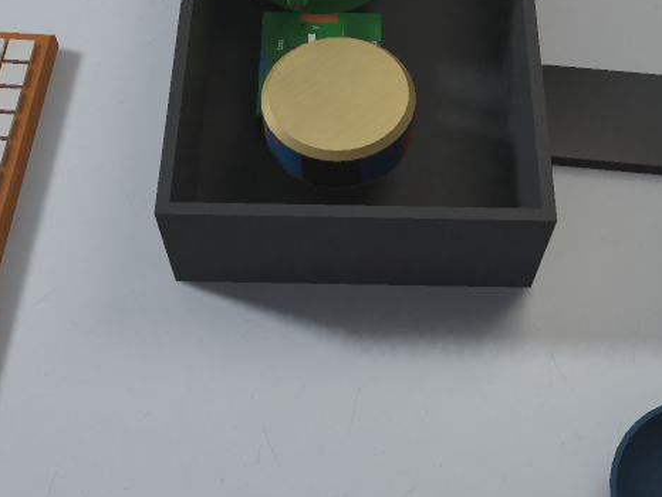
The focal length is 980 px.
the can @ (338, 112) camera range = 52.7 cm
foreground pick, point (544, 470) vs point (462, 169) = Point (544, 470)
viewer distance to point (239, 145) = 59.3 cm
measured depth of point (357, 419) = 51.4 cm
